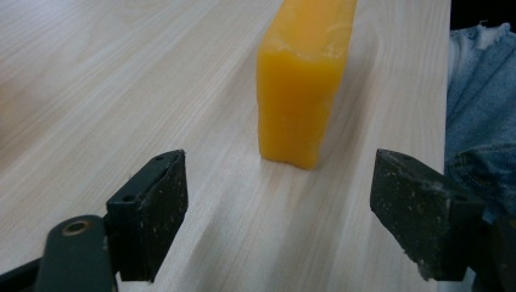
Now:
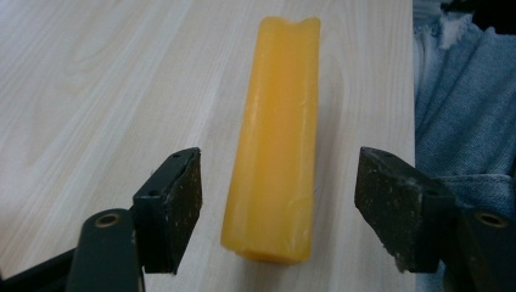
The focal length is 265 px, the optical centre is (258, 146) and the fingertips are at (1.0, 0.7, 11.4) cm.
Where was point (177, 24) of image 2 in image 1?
out of view
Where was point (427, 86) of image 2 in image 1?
[461, 77]
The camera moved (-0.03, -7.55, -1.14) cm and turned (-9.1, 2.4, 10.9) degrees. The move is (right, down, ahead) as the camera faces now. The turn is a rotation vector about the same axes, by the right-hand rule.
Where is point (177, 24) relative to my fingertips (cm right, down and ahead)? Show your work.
Same point in image 1: out of view, so can't triangulate
Estimated depth ~ 23.3 cm
Right of the camera = (x - centre x) * depth / focal length = (177 - 258) * 23.3 / 265 = -7.1 cm
Down from the camera = (y - centre y) * depth / focal length = (24 - 146) * 23.3 / 265 = -10.7 cm
From the fingertips = (right, down, depth) - fingertips = (-7.1, -10.7, 23.3) - (1.0, 0.7, 11.4) = (-8.1, -11.4, 11.9) cm
If I closed now, would that point be between the fingertips? no
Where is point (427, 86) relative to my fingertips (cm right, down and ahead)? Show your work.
Same point in image 1: (461, 77)
Lens distortion: small
Without the rotation = (461, 77) rotated by (9.1, -2.4, -10.9) degrees = (436, -6)
Disparity in y = -6 - 86 = -92 px
Pixels from centre = -6 - 146 = -152 px
Depth = (focal length * move down - pixels from centre * move ahead) / disparity = (265 * (-7.55) - (-152) * (-1.14)) / (-92) = (-2000.75 - 173.28) / (-92) = -2174.03 / (-92) = 23.6 cm
Right of the camera ~ 15.3 cm
Down from the camera ~ -5.3 cm
From the fingertips = (right, down, depth) - fingertips = (15.3, -5.3, 23.6) - (1.0, 0.7, 11.4) = (14.3, -6.0, 12.2) cm
If I closed now, would that point be between the fingertips? no
